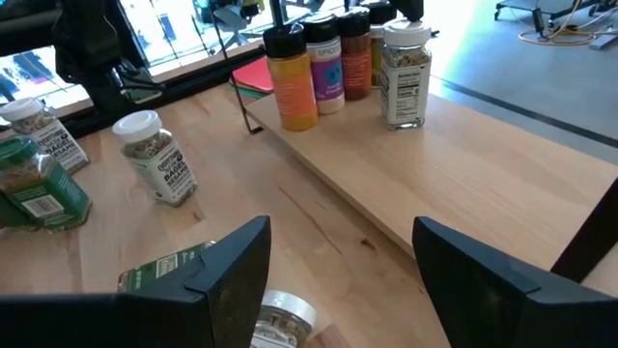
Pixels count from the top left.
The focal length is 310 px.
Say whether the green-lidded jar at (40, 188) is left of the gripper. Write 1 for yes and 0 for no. 1
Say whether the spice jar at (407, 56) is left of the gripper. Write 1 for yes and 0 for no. 0
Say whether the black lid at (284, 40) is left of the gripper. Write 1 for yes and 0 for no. 1
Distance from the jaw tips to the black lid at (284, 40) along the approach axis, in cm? 24.3 cm
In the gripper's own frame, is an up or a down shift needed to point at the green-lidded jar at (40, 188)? down
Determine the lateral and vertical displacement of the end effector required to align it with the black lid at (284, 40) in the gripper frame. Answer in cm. 4.2 cm to the left, 7.3 cm up
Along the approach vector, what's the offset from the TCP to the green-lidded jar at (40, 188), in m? 0.205 m
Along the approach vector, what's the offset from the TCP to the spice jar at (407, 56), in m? 0.233 m
